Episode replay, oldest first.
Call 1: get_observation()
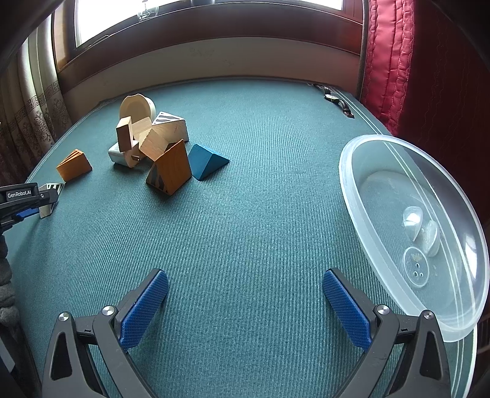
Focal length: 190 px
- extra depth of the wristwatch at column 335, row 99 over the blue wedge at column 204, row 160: 5.3 in
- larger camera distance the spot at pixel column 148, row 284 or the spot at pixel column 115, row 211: the spot at pixel column 115, row 211
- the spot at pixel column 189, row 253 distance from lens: 4.9 in
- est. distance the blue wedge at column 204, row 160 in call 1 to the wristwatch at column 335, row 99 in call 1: 12.4 in
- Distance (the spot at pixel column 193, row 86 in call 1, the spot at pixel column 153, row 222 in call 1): 15.6 in
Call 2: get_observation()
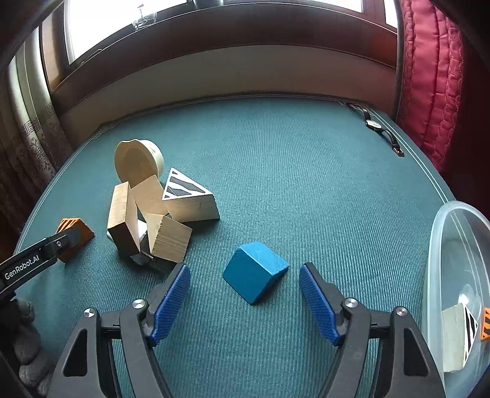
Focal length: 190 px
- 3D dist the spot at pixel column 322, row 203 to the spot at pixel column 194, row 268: 4.7 in
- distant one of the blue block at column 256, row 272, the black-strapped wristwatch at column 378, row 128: the black-strapped wristwatch
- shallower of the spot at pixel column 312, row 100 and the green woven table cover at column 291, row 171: the green woven table cover at column 291, row 171
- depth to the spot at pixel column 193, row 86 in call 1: 14.5 in
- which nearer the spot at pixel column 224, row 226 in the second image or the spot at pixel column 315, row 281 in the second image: the spot at pixel column 315, row 281 in the second image
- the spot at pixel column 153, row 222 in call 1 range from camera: 5.5 in
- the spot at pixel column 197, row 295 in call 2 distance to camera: 4.7 in
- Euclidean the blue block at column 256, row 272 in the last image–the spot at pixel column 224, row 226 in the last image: 2.1 in
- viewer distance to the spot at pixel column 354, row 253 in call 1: 4.8 in
